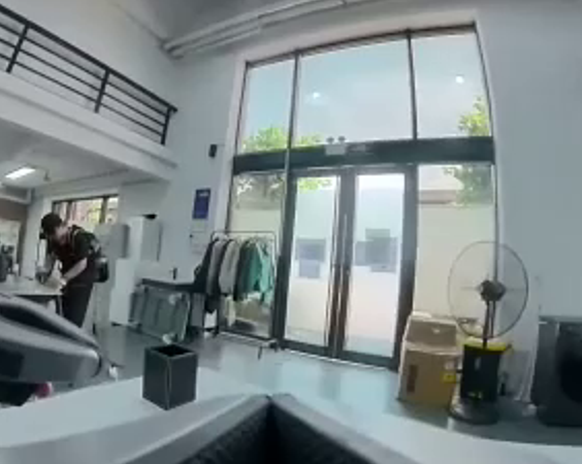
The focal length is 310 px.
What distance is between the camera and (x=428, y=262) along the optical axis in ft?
11.50

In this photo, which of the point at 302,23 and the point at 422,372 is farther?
the point at 302,23

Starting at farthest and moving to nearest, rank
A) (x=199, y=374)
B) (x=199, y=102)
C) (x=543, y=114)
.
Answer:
(x=199, y=102), (x=543, y=114), (x=199, y=374)

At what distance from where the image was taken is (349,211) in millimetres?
3978

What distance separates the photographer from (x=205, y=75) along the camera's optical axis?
198.99 inches

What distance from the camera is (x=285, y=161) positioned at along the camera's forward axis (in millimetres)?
4405

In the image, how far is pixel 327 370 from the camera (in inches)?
133.58

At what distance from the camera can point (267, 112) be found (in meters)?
4.74

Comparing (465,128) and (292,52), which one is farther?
(292,52)

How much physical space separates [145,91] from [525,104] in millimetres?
5434

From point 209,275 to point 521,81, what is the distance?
462.2cm

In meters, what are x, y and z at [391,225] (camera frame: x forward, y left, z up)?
(3.733, -1.225, 0.078)

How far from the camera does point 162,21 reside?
4713 mm

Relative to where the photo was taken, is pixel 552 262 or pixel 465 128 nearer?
pixel 552 262

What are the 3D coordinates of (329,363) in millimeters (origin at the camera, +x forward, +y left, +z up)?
(3611, -479, -1611)

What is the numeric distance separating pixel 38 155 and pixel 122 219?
75.13 inches

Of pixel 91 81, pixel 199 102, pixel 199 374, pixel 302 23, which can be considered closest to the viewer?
pixel 199 374

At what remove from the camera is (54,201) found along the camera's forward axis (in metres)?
6.22

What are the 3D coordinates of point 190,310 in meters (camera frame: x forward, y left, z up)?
(4.123, 1.393, -1.100)

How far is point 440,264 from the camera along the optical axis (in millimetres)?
3442

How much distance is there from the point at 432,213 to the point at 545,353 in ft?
6.41

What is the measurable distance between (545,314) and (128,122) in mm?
6120

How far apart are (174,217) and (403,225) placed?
345.3cm
